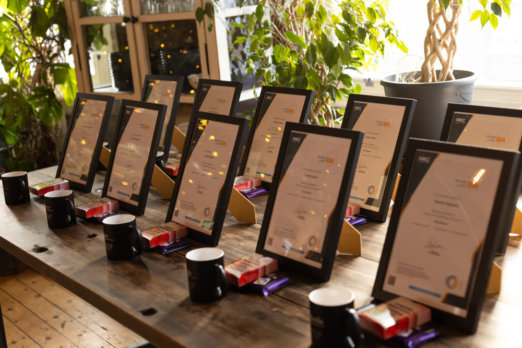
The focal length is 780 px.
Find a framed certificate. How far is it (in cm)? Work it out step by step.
Pixel: (309, 197)
Endpoints: (293, 267), (323, 127)
Apparent span = √((323 − 293)² + (267 − 127)²) = 143 px
Real span ≈ 30.3 cm
Depth = focal length × real span ÷ apparent span = 780 × 30.3 ÷ 143 = 165.3 cm
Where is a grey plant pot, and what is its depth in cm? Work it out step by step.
Pixel: (431, 100)
Endpoints: (387, 96), (472, 90)
Apparent span = √((472 − 387)² + (96 − 90)²) = 85 px
Real span ≈ 27.5 cm
Depth = focal length × real span ÷ apparent span = 780 × 27.5 ÷ 85 = 252.4 cm
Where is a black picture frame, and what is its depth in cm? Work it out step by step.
Pixel: (335, 211)
Endpoints: (301, 271), (323, 127)
Apparent span = √((323 − 301)² + (271 − 127)²) = 146 px
Real span ≈ 30.0 cm
Depth = focal length × real span ÷ apparent span = 780 × 30.0 ÷ 146 = 160.3 cm
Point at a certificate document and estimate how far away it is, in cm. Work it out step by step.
Pixel: (442, 229)
Endpoints: (423, 303), (461, 154)
Apparent span = √((461 − 423)² + (303 − 154)²) = 154 px
Real span ≈ 28.4 cm
Depth = focal length × real span ÷ apparent span = 780 × 28.4 ÷ 154 = 143.8 cm
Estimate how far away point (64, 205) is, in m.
2.07
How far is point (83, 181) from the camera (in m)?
2.40
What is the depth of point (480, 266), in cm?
139.8
